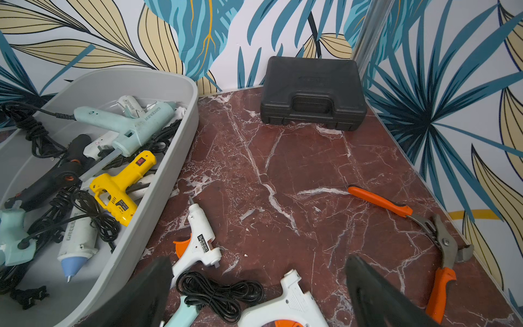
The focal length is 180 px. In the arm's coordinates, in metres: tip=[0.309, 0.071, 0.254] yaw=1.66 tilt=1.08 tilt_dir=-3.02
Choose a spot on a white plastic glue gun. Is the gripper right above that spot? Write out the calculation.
White plastic glue gun: pixel (285, 305)
Going straight down, the gripper lands at: (265, 289)
Gap right in the picture ≈ 0.030 m
Gap up in the picture ≈ -0.018 m
Picture right, in the arm's axes = (cos(yaw), sin(yaw)) = (cos(1.66), sin(1.66)) = (-0.089, 0.996)
Picture up, in the arm's axes = (-sin(yaw), cos(yaw)) = (-0.996, -0.089)
Move = gap right · picture right + gap up · picture up = 0.030 · (-0.089, 0.996) + (-0.018) · (-0.996, -0.089) = (0.015, 0.031) m
New position = tip + move = (0.309, 0.071) + (0.015, 0.031) = (0.324, 0.102) m
Length of the move = √(0.015² + 0.031²) = 0.034 m
Lined up (within 0.02 m)? 0.034 ≥ 0.02, so no
